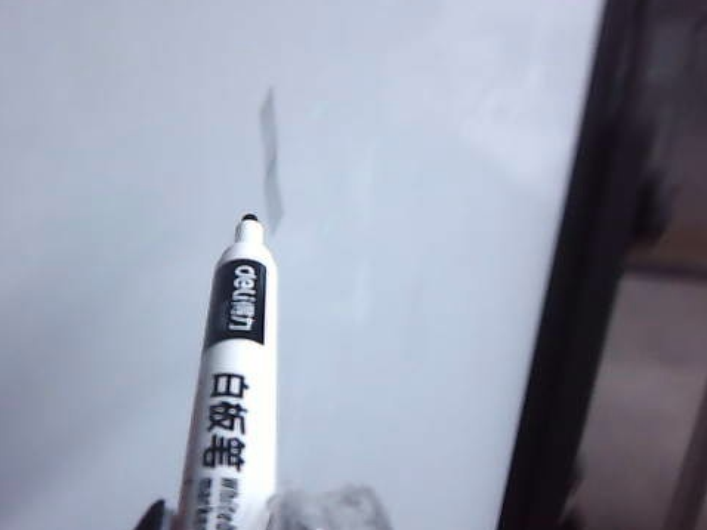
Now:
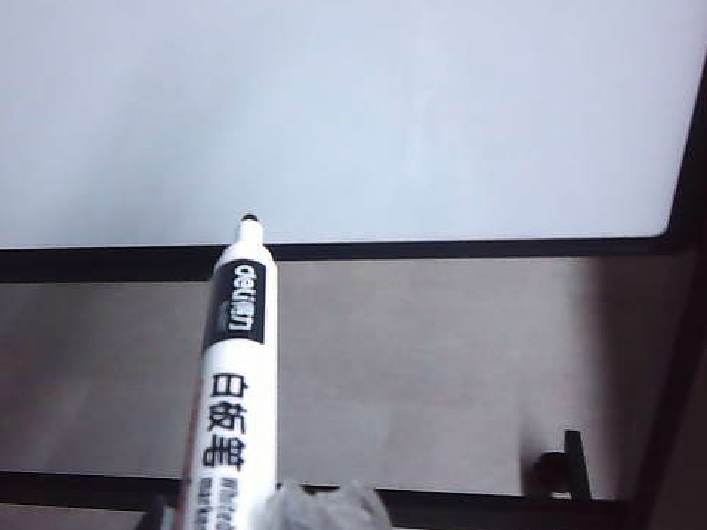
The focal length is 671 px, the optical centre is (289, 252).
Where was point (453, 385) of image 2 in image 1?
out of view
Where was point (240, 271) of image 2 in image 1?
moved
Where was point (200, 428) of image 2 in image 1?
on the gripper
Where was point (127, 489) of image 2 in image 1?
out of view
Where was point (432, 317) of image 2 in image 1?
out of view
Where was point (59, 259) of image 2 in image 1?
out of view
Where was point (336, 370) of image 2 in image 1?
out of view
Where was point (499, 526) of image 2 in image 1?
out of view
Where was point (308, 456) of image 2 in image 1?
out of view
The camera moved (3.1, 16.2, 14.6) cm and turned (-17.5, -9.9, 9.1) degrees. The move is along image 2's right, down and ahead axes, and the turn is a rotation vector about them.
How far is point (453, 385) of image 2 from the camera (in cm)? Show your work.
Match in image 1: out of view, so can't triangulate
Depth by eye ~ 126.3 cm
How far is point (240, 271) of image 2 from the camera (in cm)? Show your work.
Match in image 1: it moved, so can't triangulate
Depth by eye ~ 13.6 cm
